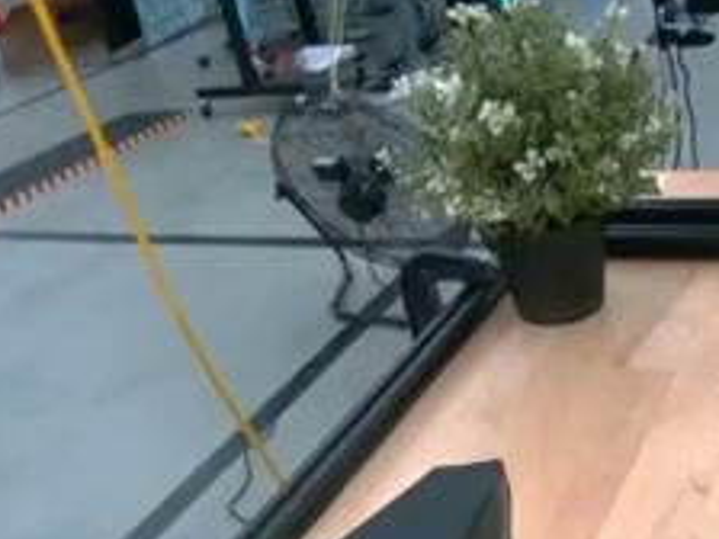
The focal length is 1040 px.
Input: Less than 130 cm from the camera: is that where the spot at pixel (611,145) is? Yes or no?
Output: yes
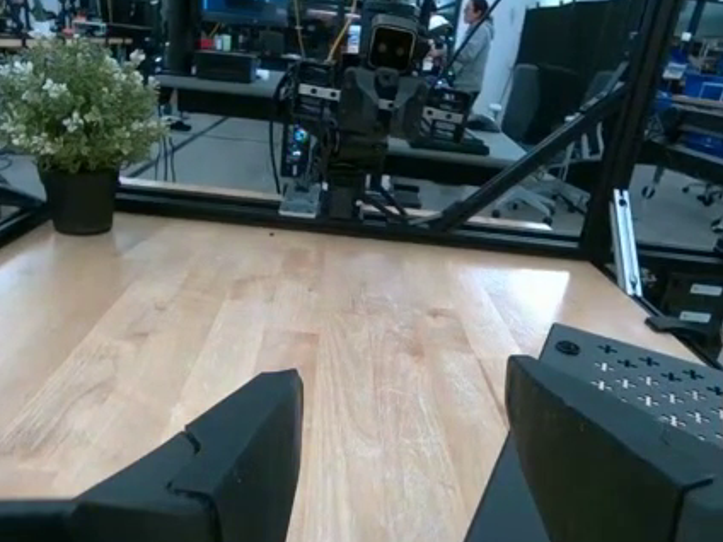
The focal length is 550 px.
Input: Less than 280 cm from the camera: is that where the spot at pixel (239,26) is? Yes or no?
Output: yes
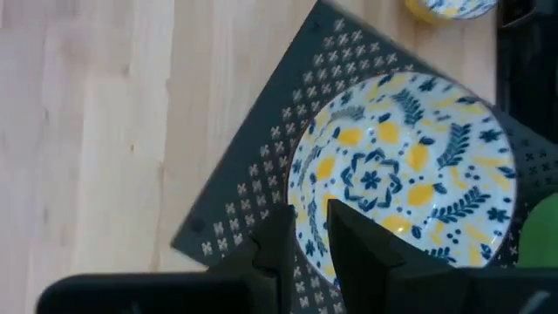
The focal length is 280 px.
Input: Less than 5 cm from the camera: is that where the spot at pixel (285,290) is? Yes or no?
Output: no
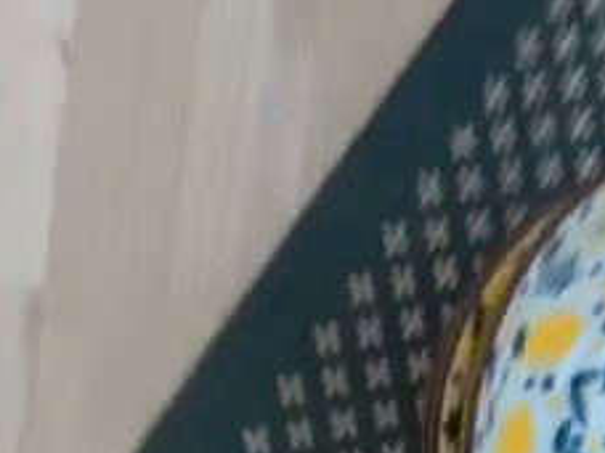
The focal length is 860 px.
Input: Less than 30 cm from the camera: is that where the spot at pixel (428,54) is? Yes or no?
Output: yes
